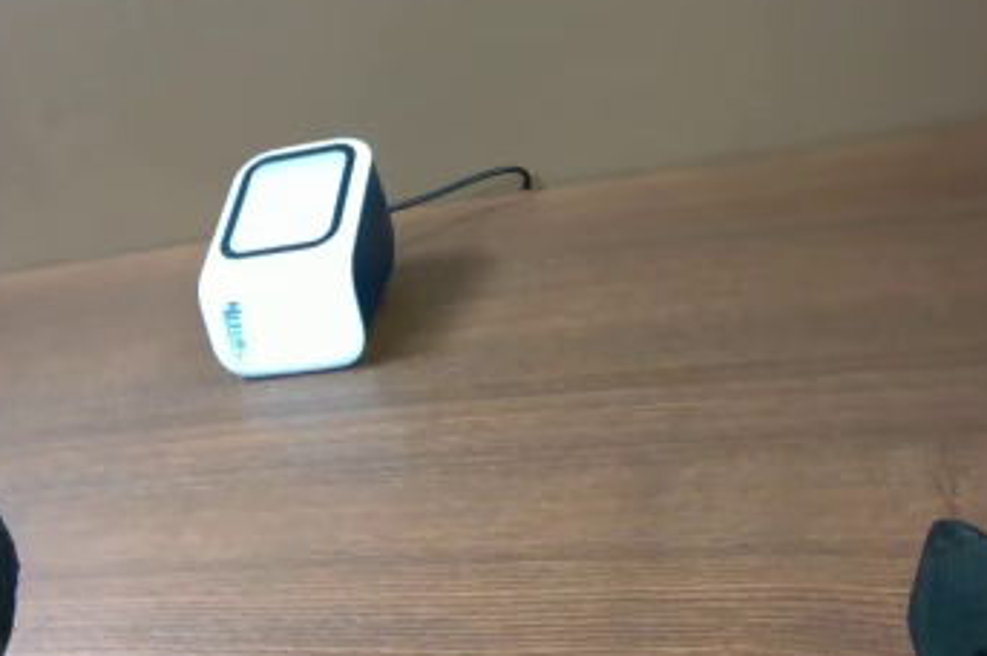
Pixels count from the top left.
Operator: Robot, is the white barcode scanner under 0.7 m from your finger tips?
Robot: yes
